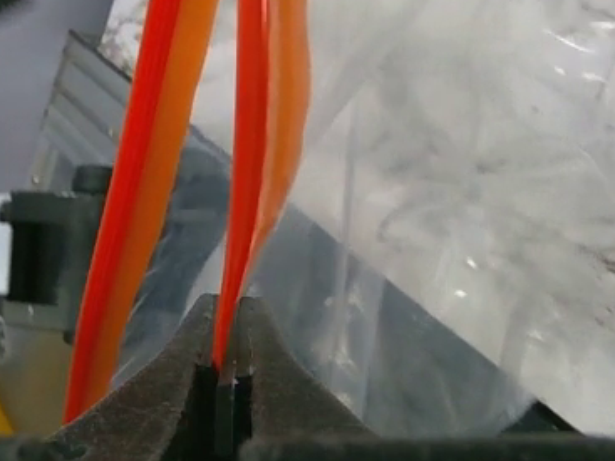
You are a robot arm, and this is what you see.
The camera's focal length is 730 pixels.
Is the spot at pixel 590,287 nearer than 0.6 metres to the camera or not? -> yes
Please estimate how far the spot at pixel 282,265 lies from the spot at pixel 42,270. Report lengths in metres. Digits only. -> 0.141
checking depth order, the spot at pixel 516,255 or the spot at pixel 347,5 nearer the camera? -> spot at pixel 516,255
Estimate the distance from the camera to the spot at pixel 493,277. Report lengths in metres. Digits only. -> 0.339
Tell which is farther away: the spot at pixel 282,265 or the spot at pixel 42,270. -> spot at pixel 282,265
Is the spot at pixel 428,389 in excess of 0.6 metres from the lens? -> no
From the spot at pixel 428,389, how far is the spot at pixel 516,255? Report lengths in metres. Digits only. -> 0.081
